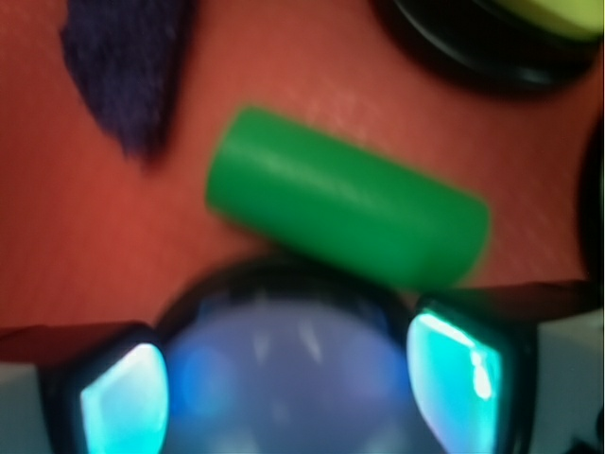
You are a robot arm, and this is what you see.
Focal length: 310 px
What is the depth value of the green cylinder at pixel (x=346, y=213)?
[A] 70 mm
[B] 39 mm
[A]
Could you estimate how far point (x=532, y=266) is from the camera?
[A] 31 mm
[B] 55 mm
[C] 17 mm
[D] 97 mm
[D]
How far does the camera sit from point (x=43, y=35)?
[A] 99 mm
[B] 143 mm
[A]
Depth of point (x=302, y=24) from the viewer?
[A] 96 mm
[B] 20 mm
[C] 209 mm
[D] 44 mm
[A]
